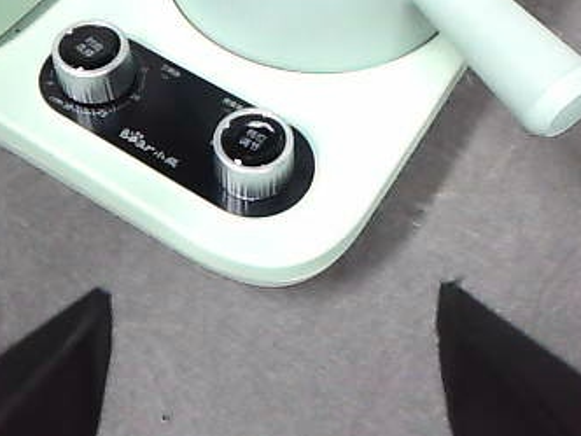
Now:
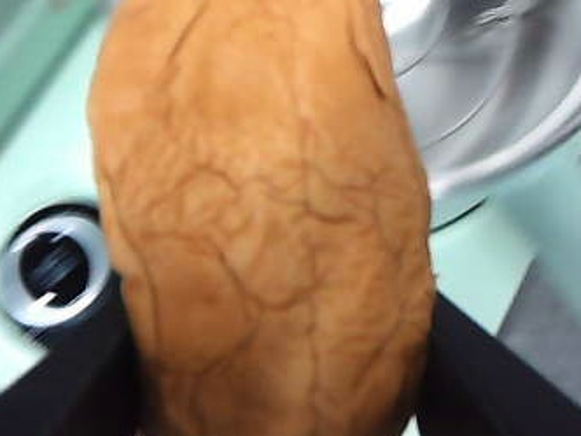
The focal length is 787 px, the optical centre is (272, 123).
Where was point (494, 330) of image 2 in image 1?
[414, 129]
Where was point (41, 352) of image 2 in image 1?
[67, 122]
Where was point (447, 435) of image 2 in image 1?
on the gripper
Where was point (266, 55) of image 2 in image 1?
out of view
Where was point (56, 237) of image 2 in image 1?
[91, 30]
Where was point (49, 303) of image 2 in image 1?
[81, 70]
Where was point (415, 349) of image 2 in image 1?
on the gripper
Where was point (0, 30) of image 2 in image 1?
out of view
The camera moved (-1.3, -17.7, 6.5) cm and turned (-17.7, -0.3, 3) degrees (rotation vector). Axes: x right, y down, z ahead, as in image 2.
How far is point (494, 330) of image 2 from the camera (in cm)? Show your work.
Match in image 1: (414, 129)
Lens distortion: small
Without the rotation = (414, 129) rotated by (17.7, 0.3, -3) degrees = (419, -130)
Parallax in y = -130 - 330 = -460 px
Pixels from centre = -130 - 123 = -253 px
Depth = (focal length · move down - pixels from centre · move ahead) / parallax = (787 · (-17.7) - (-253) · 6.5) / (-460) = (-13929.9 - (-1644.5)) / (-460) = -12285.4 / (-460) = 26.7 cm
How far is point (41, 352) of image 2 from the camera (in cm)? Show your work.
Match in image 1: (67, 122)
Lens distortion: small
Without the rotation = (67, 122) rotated by (17.7, 0.3, -3) degrees = (55, -117)
Parallax in y = -117 - 352 = -469 px
Pixels from centre = -117 - 123 = -240 px
Depth = (focal length · move down - pixels from centre · move ahead) / parallax = (787 · (-17.7) - (-240) · 6.5) / (-469) = (-13929.9 - (-1560)) / (-469) = -12369.9 / (-469) = 26.4 cm
